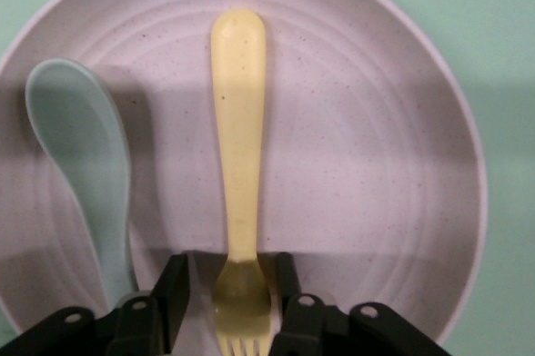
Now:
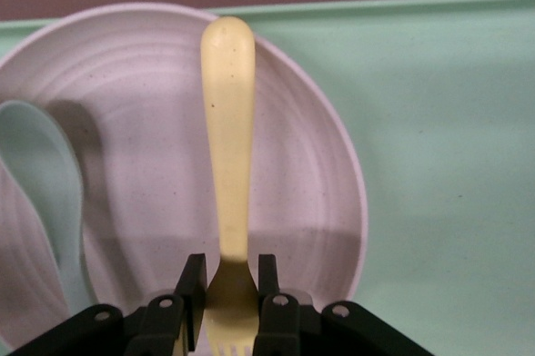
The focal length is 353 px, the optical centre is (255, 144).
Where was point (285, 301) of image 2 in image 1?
on the gripper
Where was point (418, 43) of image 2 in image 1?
out of view
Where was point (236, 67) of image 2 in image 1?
moved
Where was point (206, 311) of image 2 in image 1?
on the gripper
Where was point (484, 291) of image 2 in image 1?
out of view
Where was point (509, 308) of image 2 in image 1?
out of view
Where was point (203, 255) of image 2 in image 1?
on the gripper
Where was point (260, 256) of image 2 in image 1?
on the gripper
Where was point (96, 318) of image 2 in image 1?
on the gripper
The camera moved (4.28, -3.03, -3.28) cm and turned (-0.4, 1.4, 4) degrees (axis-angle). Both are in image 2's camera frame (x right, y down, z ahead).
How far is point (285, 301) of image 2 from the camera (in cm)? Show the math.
In image 1: it moves with the camera, so can't triangulate
Depth ≈ 11.6 cm
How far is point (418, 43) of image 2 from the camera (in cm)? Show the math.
In image 1: out of view, so can't triangulate
Depth ≈ 16.8 cm
